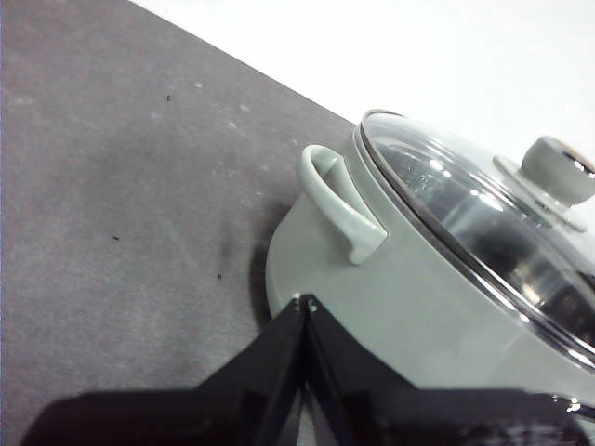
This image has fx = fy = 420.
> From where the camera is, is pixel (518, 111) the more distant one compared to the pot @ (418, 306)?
Yep.
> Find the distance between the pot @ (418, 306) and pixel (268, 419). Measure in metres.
0.136 m.
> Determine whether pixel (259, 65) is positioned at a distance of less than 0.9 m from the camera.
Yep.
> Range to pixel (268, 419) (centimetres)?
7.4 cm.
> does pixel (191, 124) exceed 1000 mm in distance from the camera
Nope.
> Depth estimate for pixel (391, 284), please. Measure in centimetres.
20.4 cm.
